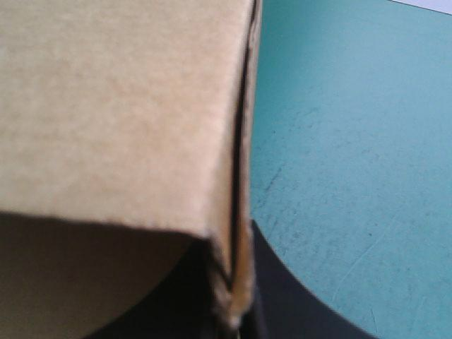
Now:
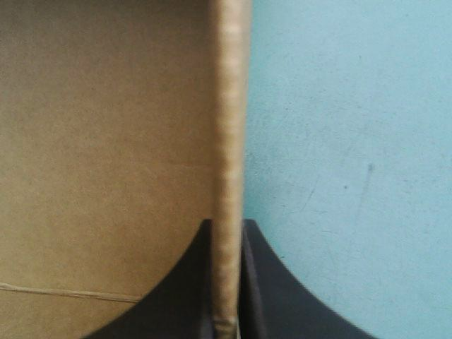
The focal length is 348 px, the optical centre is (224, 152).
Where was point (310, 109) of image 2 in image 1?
[398, 235]
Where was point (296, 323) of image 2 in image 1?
on the gripper
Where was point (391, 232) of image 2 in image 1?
out of view
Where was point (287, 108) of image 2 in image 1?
[357, 226]
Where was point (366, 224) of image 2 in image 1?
out of view
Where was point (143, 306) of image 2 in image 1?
on the gripper
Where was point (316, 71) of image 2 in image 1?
[402, 176]
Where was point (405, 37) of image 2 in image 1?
out of view
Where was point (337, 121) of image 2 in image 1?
[448, 264]
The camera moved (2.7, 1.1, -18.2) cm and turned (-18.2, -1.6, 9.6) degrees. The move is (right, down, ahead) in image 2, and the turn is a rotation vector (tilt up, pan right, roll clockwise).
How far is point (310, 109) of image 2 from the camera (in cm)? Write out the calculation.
Match in image 1: (398, 235)
Lens distortion: small
With the camera's turn undone = (398, 235) rotated by (18.2, 1.6, -9.6) degrees = (410, 93)
Shift in x = 410 - 310 = 100 px
Pixels from centre = 410 - 224 = 186 px
Depth = (focal length * move right - pixels from centre * move ahead) / shift = (348 * 2.7 - 186 * (-18.2)) / 100 = (939.6 - (-3385.2)) / 100 = 4324.8 / 100 = 43.2 cm
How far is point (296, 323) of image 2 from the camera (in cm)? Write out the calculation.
Match in image 1: it moves with the camera, so can't triangulate
Estimated depth ≈ 6.4 cm
